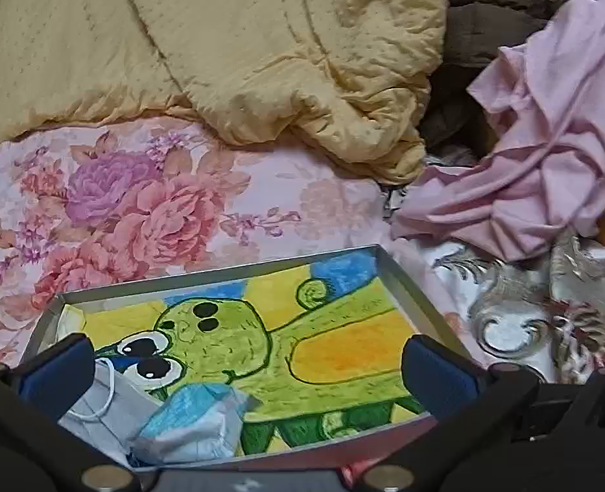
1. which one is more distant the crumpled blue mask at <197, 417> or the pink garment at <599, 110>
The pink garment
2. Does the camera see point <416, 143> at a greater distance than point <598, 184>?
Yep
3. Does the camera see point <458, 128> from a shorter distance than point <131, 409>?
Nope
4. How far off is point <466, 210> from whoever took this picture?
0.484 metres
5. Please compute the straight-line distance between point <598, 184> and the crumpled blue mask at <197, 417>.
0.400 metres
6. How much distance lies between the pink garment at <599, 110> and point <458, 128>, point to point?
0.331 metres
